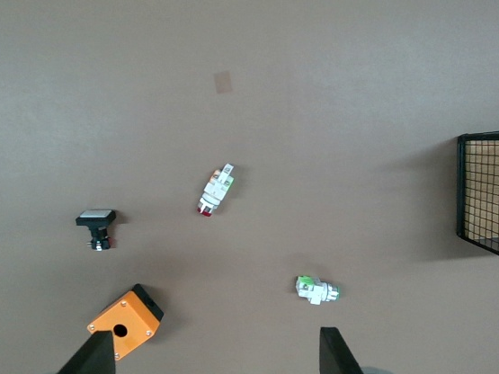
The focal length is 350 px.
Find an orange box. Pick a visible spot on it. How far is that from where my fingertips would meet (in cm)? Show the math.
Where the fingertips would meet: at (219, 337), depth ≈ 16.4 cm
Orange box: at (133, 318), depth ≈ 51.1 cm
Ahead = object depth − fingertip depth = 51.1 − 16.4 = 34.7 cm
Right of the fingertips ≈ -14.8 cm
Down from the fingertips ≈ 10.5 cm
Straight-line distance = √(ahead² + right² + down²) = √(34.7² + (-14.8)² + 10.5²) = 39.2 cm
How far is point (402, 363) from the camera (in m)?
0.583
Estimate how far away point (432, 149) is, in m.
0.518
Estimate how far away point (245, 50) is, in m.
0.500
